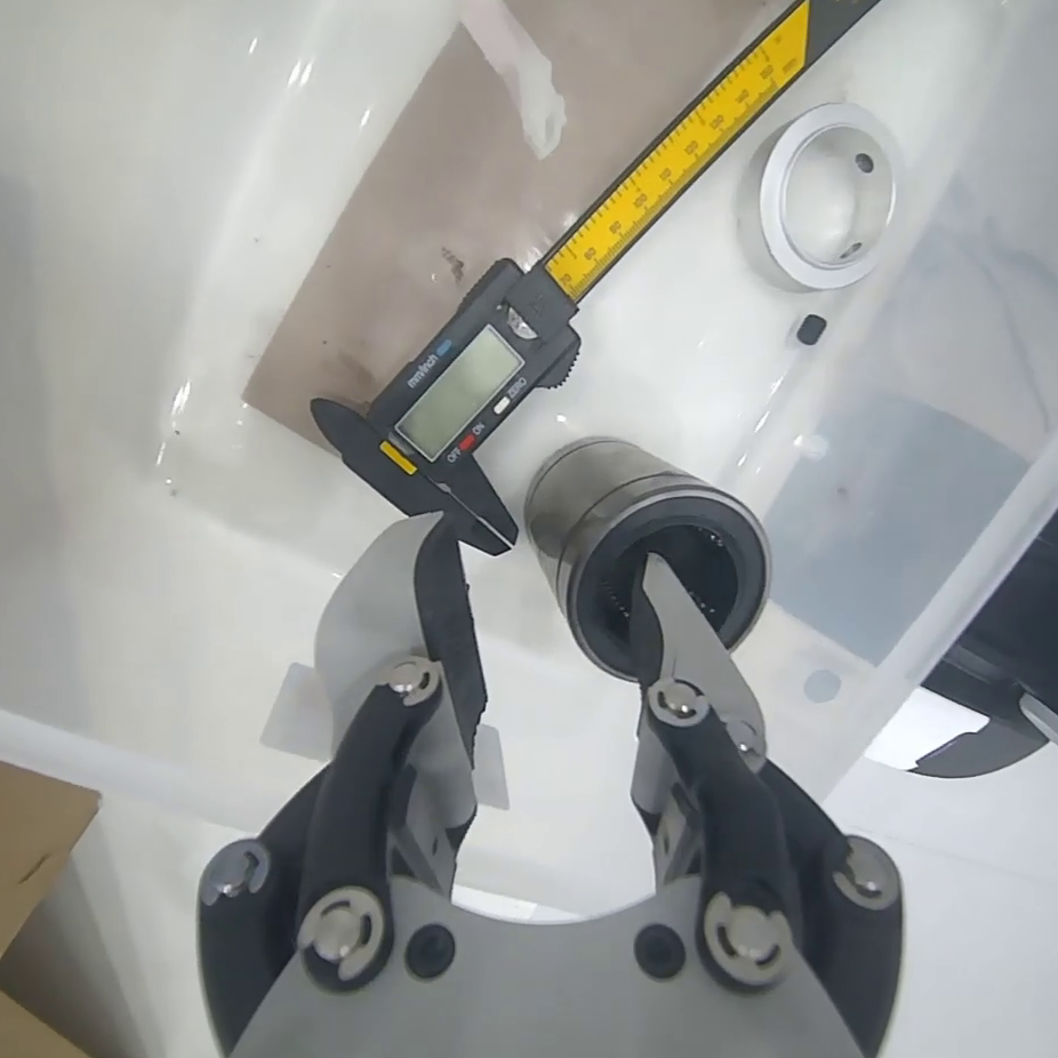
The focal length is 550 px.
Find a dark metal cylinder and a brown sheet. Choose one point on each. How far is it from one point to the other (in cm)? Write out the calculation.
Dark metal cylinder: at (649, 509), depth ≈ 12.7 cm
Brown sheet: at (633, 23), depth ≈ 14.3 cm
Gap across the image ≈ 13.8 cm
Depth gap = 14.3 - 12.7 = 1.6 cm
Total distance = sqrt(gap across the image^2 + depth gap^2) = sqrt(13.8^2 + 1.6^2) = 13.9 cm
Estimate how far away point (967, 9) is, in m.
0.153
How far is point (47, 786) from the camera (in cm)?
17.1
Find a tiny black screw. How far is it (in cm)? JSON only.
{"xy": [431, 948], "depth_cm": 6.2}
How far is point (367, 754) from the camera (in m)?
0.083
